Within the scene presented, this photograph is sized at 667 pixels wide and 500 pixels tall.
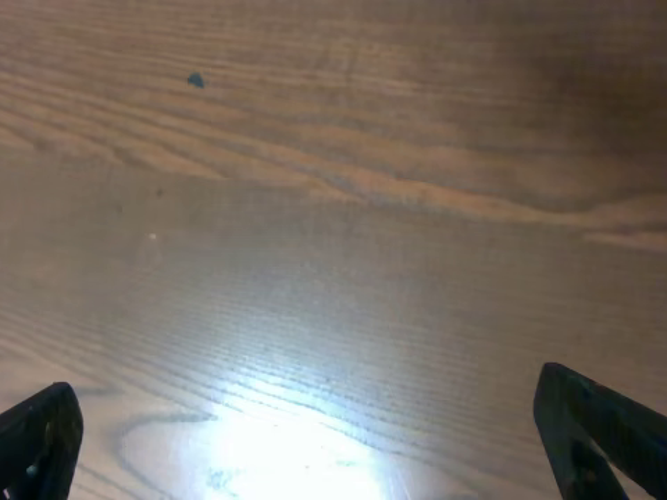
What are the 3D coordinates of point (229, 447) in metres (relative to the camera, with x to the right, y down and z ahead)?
(-0.078, 0.148, 0.332)

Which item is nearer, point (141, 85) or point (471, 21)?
point (471, 21)

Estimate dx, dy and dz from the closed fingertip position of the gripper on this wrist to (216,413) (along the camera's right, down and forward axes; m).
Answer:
(-0.081, 0.089, 0.239)

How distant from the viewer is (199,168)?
0.338 meters

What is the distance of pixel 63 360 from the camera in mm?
356

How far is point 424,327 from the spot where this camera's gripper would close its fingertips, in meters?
0.228

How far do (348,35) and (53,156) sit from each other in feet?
0.851

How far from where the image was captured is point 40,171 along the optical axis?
361mm

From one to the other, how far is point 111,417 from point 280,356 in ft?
0.499

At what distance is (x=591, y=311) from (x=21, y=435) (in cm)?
30.9

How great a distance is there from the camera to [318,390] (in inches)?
12.66

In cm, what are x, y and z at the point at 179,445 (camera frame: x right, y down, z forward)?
(-11.9, 15.1, 33.9)

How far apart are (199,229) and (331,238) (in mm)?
102

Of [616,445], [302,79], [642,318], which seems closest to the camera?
[616,445]

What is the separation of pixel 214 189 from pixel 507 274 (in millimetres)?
215

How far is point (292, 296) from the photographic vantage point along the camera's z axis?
0.325 m

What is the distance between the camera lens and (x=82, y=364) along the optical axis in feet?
1.156

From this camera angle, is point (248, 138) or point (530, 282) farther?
point (248, 138)

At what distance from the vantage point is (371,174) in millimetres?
317

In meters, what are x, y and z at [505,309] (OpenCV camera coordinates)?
(0.111, 0.038, 0.303)

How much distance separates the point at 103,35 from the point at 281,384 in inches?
12.36

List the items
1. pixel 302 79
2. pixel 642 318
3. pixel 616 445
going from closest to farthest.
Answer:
pixel 616 445 < pixel 642 318 < pixel 302 79

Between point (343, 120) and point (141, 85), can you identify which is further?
point (141, 85)

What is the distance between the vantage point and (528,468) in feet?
0.982

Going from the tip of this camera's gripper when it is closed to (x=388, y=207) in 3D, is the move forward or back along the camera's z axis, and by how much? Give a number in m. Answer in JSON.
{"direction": "forward", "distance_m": 0.221}

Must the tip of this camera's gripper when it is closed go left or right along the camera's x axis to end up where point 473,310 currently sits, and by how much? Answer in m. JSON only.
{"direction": "right", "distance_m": 0.100}

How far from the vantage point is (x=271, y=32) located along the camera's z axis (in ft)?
1.084
